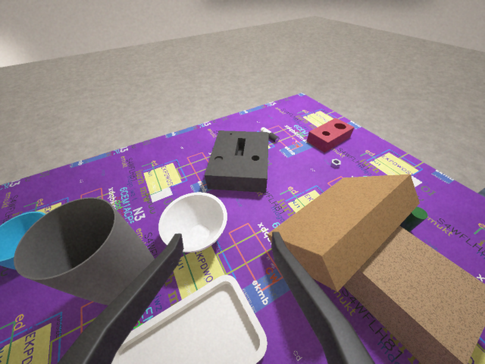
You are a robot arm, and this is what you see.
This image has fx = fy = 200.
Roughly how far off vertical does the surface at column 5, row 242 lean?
4 degrees
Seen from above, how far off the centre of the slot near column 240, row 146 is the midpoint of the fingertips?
9.6 in
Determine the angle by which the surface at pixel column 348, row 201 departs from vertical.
47 degrees
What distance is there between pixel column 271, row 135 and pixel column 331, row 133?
4.9 in
